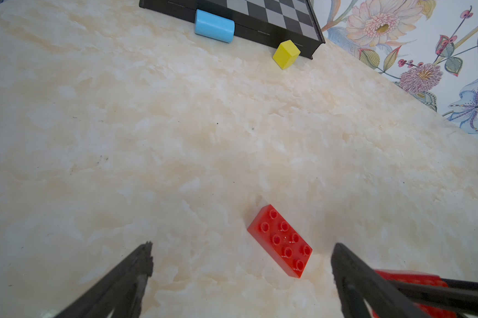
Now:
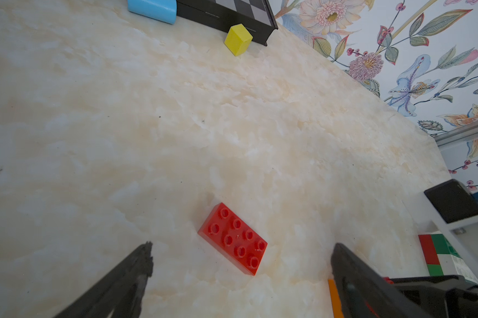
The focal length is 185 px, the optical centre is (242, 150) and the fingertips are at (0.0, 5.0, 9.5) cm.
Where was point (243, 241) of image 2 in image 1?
[290, 243]
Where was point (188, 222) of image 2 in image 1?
[239, 218]
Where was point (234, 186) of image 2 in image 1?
[279, 191]
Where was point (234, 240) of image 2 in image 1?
[282, 241]
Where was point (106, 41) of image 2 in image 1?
[178, 59]
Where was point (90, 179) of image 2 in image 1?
[164, 172]
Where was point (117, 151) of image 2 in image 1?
[185, 150]
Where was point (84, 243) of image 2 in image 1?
[159, 224]
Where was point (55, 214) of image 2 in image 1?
[140, 197]
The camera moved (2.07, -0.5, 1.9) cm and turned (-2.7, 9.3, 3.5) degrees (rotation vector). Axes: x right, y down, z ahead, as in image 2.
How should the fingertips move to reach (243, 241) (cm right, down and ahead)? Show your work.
Match in image 1: (290, 243)
Lens distortion: small
Without the rotation = (290, 243) rotated by (2.7, -9.3, -3.5) degrees = (263, 228)
Shift in x = 263 - 243 = 20 px
Pixels from centre = 263 - 242 = 21 px
Depth = (focal length * move right - pixels from centre * move ahead) / shift = (185 * 2.07 - 21 * 1.9) / 20 = (382.95 - 39.9) / 20 = 343.05 / 20 = 17.2 cm
Right of the camera ~ 0.1 cm
Down from the camera ~ 7.8 cm
From the fingertips = (right, down, depth) - fingertips = (0.1, 7.8, 17.2) - (0.0, 5.0, 9.5) = (0.1, 2.8, 7.7) cm
Between the fingers? no
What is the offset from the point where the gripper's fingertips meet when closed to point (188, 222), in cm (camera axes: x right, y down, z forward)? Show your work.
Match in image 1: (239, 218)
Lens distortion: small
Without the rotation = (239, 218) rotated by (2.7, -9.3, -3.5) degrees = (213, 210)
Shift in x = 213 - 188 = 25 px
Pixels from centre = 213 - 242 = -29 px
Depth = (focal length * move right - pixels from centre * move ahead) / shift = (185 * 2.07 - (-29) * 1.9) / 25 = (382.95 - (-55.1)) / 25 = 438.05 / 25 = 17.5 cm
Right of the camera ~ -5.1 cm
Down from the camera ~ 6.3 cm
From the fingertips = (right, down, depth) - fingertips = (-5.1, 6.3, 17.5) - (0.0, 5.0, 9.5) = (-5.1, 1.3, 8.0) cm
Between the fingers? no
